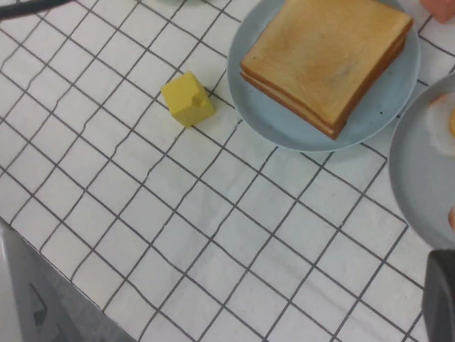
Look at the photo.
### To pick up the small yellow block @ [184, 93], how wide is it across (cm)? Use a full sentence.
The real width of the small yellow block @ [184, 93] is roughly 3.9cm.

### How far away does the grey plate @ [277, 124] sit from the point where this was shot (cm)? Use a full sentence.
Measured from the camera, the grey plate @ [277, 124] is 43.0cm away.

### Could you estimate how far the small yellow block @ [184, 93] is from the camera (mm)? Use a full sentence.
Along the camera's viewing axis, the small yellow block @ [184, 93] is 419mm out.

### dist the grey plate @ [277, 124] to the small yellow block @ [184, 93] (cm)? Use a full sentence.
The vector from the grey plate @ [277, 124] to the small yellow block @ [184, 93] has a length of 9.5cm.

